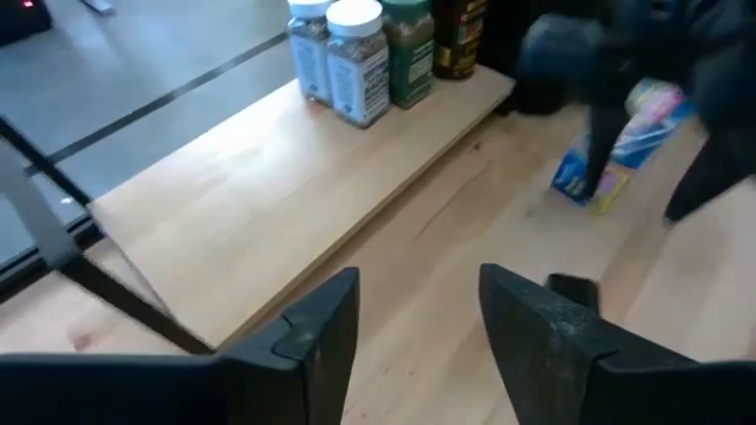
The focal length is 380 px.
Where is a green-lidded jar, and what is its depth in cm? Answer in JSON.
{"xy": [408, 18], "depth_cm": 32.7}
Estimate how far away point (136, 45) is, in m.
2.169
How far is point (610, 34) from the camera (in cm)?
19.6
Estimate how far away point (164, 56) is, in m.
2.091
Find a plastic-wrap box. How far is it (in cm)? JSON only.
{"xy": [657, 105], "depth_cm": 37.2}
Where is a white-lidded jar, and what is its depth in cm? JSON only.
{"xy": [358, 46], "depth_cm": 31.4}
